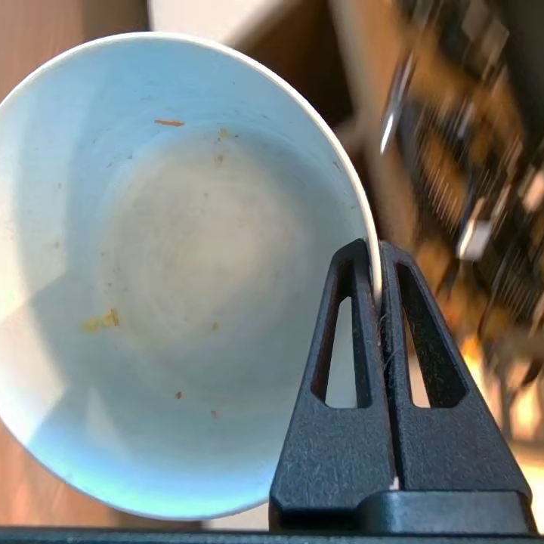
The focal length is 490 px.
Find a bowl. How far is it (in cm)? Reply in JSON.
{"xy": [162, 205], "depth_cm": 17.4}
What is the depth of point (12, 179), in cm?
14.4
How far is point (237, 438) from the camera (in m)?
0.163
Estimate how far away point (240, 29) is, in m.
0.545
